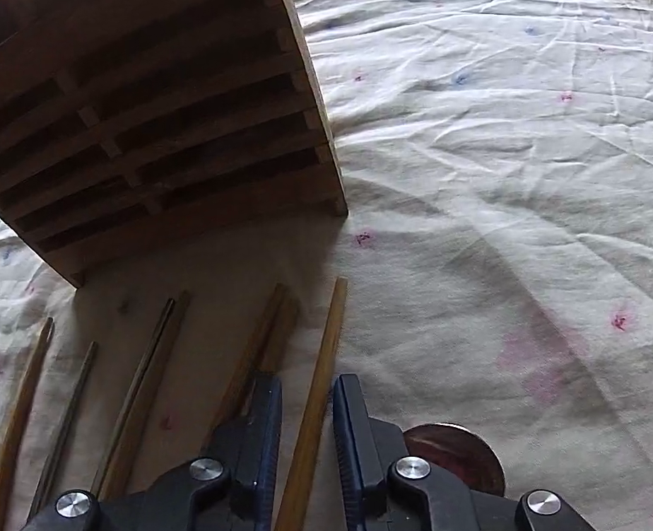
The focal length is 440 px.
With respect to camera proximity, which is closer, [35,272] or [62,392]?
[62,392]

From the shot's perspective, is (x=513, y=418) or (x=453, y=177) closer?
(x=513, y=418)

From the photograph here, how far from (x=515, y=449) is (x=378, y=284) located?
0.233 ft

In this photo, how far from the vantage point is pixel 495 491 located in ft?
0.30

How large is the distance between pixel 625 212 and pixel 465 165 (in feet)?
0.23

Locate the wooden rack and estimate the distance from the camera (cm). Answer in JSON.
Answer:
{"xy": [151, 70], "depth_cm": 11.6}

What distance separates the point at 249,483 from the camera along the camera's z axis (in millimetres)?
75

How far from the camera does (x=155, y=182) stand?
5.95 inches

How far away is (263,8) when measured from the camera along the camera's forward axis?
0.352 feet

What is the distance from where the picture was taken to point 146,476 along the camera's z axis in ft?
0.41

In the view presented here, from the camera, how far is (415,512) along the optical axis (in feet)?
0.24

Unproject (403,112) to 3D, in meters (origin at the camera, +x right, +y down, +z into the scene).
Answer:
(0.038, -0.075, 0.203)

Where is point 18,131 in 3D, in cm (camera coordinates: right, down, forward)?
(-10.9, -4.9, 12.1)

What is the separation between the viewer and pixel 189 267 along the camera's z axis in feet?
0.57

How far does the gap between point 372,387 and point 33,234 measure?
0.15 metres

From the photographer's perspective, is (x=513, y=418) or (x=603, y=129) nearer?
(x=513, y=418)

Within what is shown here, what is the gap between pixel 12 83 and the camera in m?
0.11

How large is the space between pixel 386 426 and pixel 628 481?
0.243ft
